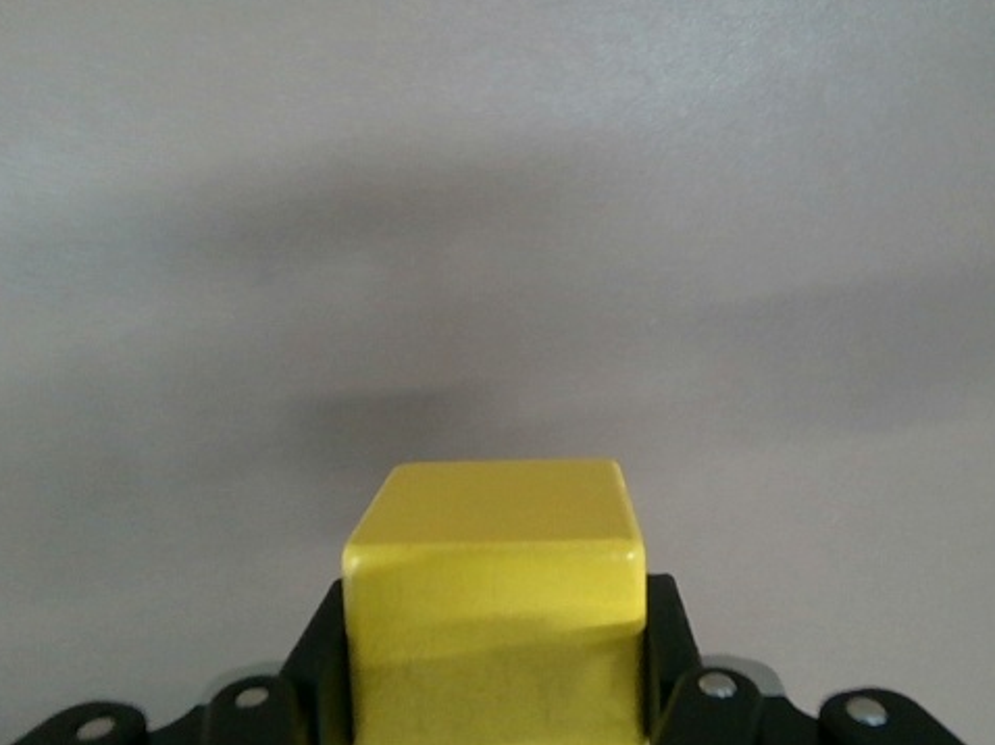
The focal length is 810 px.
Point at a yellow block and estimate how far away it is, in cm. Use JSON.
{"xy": [494, 573], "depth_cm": 12.9}
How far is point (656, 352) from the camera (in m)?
0.282
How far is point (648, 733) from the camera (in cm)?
13.1
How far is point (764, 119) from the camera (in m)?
0.264
